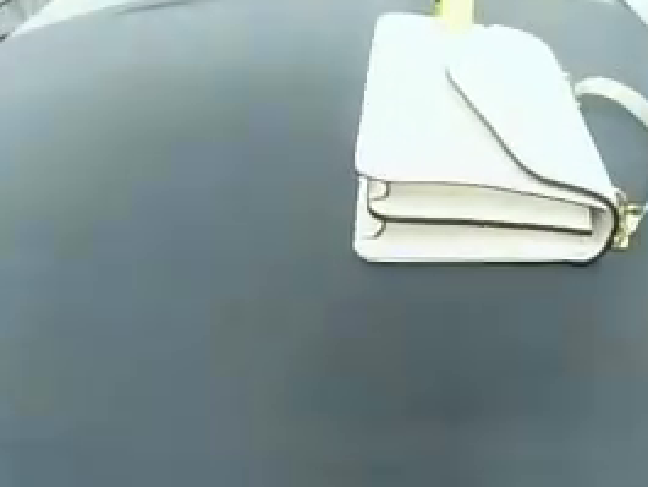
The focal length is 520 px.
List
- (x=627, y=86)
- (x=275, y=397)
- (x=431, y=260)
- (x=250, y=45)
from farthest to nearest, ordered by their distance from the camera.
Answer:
(x=250, y=45) > (x=627, y=86) > (x=431, y=260) > (x=275, y=397)

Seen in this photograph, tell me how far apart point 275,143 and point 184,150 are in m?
0.067

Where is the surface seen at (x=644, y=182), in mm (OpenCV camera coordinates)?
(218, -53, 312)

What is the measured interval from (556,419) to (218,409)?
15.1 centimetres

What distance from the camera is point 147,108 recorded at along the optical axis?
1.388ft

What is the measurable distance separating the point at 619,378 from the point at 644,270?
0.080 m

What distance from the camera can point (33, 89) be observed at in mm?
519

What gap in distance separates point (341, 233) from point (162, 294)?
103mm

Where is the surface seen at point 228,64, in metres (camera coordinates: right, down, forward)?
(-0.094, -0.169, 0.464)

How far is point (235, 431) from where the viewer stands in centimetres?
21.1

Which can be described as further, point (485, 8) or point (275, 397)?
point (485, 8)

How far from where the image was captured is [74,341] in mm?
256

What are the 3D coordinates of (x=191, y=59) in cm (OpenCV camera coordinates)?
(-13.6, -18.5, 48.5)

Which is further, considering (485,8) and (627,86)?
(485,8)

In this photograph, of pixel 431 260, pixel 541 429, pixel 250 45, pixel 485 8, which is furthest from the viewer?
pixel 485 8

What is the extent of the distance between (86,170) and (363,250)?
0.237m

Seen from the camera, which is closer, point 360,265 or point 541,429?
point 541,429

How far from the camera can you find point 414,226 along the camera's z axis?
0.866ft

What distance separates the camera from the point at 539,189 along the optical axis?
0.226 metres

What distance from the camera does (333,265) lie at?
0.273m

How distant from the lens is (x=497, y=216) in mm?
241

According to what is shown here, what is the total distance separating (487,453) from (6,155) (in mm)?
467

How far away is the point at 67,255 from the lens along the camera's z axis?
305 mm
